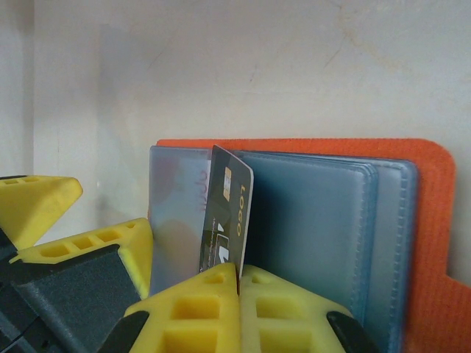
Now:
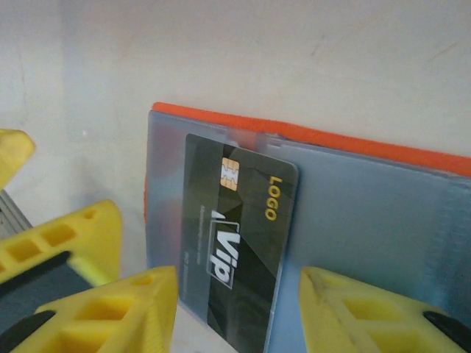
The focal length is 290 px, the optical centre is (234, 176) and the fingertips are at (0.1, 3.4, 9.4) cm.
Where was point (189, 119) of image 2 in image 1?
[181, 148]
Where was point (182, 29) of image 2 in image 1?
[167, 84]
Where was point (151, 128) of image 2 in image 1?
[151, 162]
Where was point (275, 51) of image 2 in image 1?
[226, 85]
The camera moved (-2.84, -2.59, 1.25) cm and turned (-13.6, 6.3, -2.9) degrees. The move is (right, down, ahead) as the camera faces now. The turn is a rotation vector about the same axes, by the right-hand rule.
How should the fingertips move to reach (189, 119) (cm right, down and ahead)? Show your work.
In image 1: (181, 148)
Lens distortion: small
Without the rotation = (181, 148) rotated by (13.6, -6.3, 2.9) degrees = (147, 70)
Parallax in y = 70 - 119 = -49 px
Pixels from centre = 70 - 176 = -106 px
Depth = (focal length * move down - pixels from centre * move ahead) / parallax = (290 * (-2.59) - (-106) * 1.25) / (-49) = (-751.1 - (-132.5)) / (-49) = -618.6 / (-49) = 12.6 cm
Right of the camera = (x - centre x) * depth / focal length = (189 - 234) * 12.6 / 290 = -2.0 cm
Down from the camera = (y - centre y) * depth / focal length = (119 - 176) * 12.6 / 290 = -2.5 cm
Offset = (right, down, depth) - fingertips = (-2.0, -2.5, 12.6) - (0.1, 3.4, 9.4) = (-2.1, -5.9, 3.2) cm
Would the fingertips close on that exact spot? no
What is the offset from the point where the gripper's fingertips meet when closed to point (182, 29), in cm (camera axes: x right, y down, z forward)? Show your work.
In image 1: (167, 84)
Lens distortion: small
Without the rotation = (167, 84) rotated by (13.6, -6.3, 2.9) degrees = (129, -9)
Parallax in x = 129 - 182 = -53 px
Pixels from centre = 129 - 234 = -105 px
Depth = (focal length * move right - pixels from centre * move ahead) / parallax = (290 * (-2.84) - (-105) * 1.25) / (-53) = (-823.6 - (-131.25)) / (-53) = -692.35 / (-53) = 13.1 cm
Right of the camera = (x - centre x) * depth / focal length = (182 - 234) * 13.1 / 290 = -2.3 cm
Down from the camera = (y - centre y) * depth / focal length = (29 - 176) * 13.1 / 290 = -6.6 cm
Offset = (right, down, depth) - fingertips = (-2.3, -6.6, 13.1) - (0.1, 3.4, 9.4) = (-2.4, -10.0, 3.7) cm
Would the fingertips close on that exact spot? no
